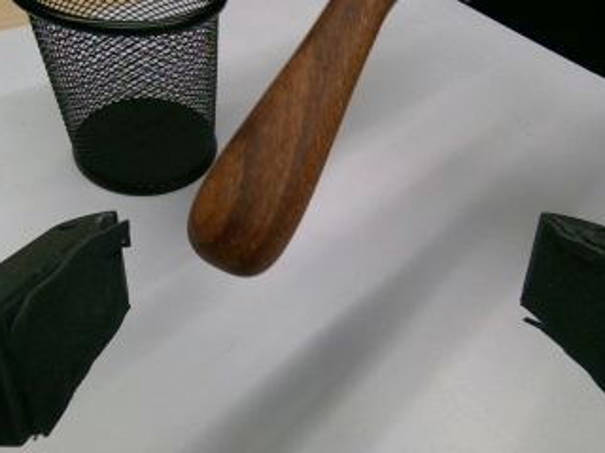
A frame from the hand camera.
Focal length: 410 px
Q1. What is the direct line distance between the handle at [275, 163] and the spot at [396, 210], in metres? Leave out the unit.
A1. 0.158

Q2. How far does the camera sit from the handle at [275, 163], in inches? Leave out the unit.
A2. 4.4

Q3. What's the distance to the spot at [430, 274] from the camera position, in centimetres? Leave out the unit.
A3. 22.9

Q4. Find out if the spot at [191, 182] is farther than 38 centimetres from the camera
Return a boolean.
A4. false

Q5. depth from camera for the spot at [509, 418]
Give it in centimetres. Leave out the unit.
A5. 18.6

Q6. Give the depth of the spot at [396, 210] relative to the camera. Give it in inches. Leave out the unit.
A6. 10.0

